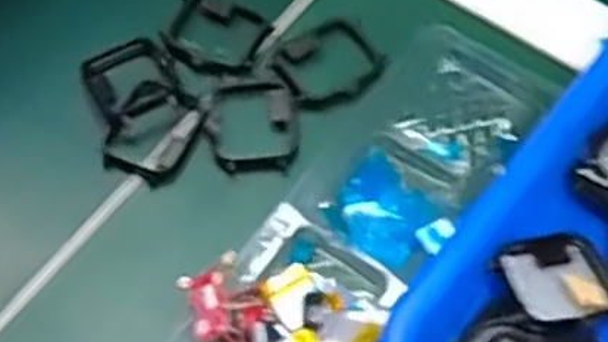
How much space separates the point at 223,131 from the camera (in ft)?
1.31

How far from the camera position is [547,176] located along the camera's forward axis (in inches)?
13.99

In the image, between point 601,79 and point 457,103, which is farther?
point 457,103

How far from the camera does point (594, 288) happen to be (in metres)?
0.34

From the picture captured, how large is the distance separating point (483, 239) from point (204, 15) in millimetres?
179

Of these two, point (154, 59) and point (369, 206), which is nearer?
point (369, 206)

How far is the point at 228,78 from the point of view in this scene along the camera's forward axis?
41.0 centimetres

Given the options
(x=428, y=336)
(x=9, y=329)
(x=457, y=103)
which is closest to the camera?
(x=428, y=336)

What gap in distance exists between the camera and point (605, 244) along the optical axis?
359 millimetres

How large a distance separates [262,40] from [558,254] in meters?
0.16

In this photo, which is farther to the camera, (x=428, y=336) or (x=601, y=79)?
(x=601, y=79)

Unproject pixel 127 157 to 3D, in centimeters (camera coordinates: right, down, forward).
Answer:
(-7.7, -0.6, 39.7)

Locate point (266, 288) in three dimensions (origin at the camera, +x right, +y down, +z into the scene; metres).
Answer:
(-0.014, 0.043, 0.338)

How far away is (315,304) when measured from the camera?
33.5cm

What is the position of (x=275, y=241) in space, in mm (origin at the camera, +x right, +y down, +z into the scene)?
(-11, 28, 366)

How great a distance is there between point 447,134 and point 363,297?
8.6 centimetres

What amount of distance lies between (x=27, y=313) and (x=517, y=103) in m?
0.23

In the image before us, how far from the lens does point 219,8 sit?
0.43 m

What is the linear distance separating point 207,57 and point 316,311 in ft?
0.46

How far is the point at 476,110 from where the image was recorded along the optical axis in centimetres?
40.7

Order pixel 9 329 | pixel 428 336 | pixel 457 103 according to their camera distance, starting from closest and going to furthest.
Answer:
pixel 428 336 → pixel 9 329 → pixel 457 103

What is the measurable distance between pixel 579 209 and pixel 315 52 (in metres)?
0.14

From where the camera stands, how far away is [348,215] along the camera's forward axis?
0.38 m
